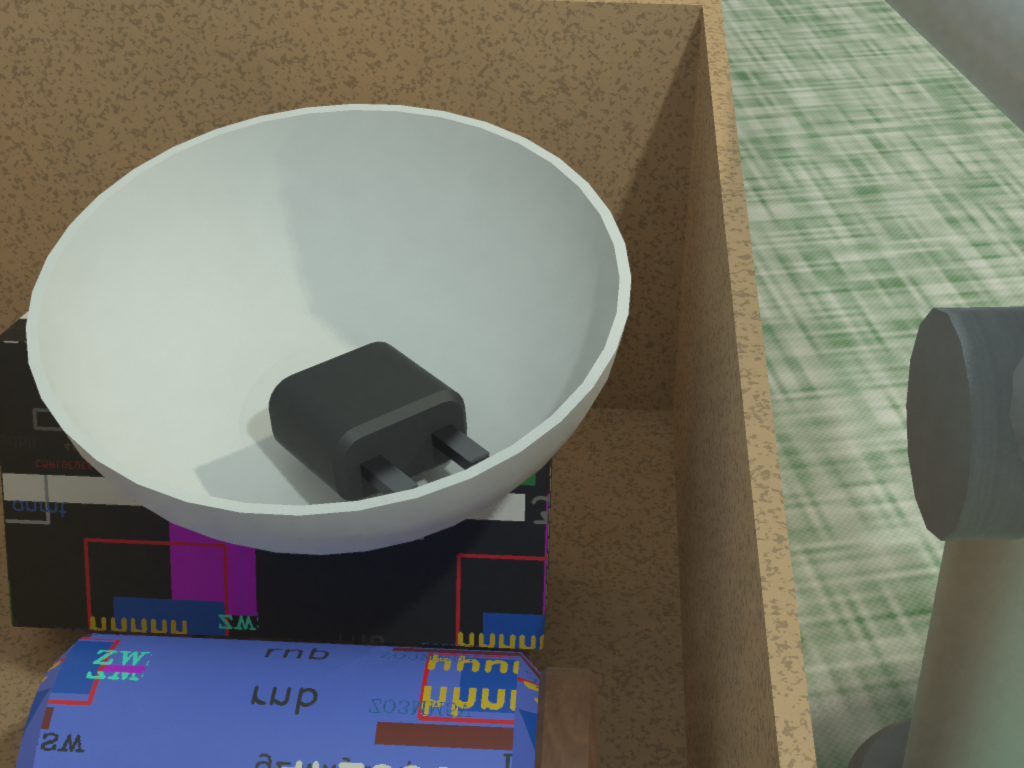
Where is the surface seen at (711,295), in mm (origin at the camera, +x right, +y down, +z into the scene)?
(57, -25, 500)

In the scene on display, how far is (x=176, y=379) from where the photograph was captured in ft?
1.637

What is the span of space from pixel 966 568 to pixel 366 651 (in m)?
0.151

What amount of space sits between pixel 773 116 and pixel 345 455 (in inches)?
20.73

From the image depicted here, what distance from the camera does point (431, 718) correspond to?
1.377ft

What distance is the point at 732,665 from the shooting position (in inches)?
15.51

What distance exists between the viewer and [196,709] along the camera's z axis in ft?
1.383

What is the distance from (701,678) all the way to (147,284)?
19.3 centimetres

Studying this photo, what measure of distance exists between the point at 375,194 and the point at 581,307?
0.081 m

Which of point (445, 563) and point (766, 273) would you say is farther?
point (766, 273)

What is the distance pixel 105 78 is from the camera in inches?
24.30

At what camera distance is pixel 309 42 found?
60.6 centimetres

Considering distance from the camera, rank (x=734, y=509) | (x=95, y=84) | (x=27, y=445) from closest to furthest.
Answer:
(x=734, y=509) → (x=27, y=445) → (x=95, y=84)

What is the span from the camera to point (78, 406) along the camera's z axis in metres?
0.459

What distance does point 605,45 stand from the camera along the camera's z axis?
1.970ft

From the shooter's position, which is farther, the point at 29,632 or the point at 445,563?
the point at 29,632

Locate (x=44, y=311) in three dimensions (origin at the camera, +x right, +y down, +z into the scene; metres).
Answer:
(-0.124, -0.019, 0.462)
